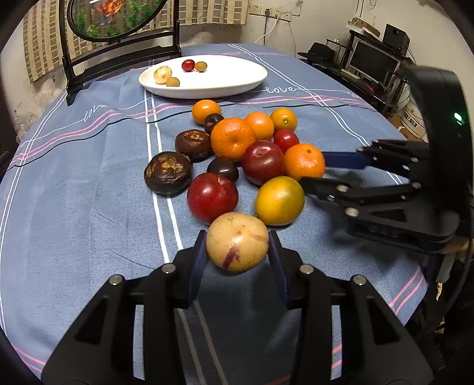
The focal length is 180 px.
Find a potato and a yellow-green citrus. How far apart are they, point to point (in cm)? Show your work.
Potato: pixel (237, 241), depth ≈ 9.9 cm
Yellow-green citrus: pixel (279, 200), depth ≈ 12.8 cm
Gap in the image plane ≈ 3.7 cm
Depth gap = 12.8 − 9.9 = 2.9 cm
Distance = √(gap in the image plane² + depth gap²) = √(3.7² + 2.9²) = 4.7 cm
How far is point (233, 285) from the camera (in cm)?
11.6
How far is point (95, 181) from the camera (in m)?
0.157
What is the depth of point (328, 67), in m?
0.890
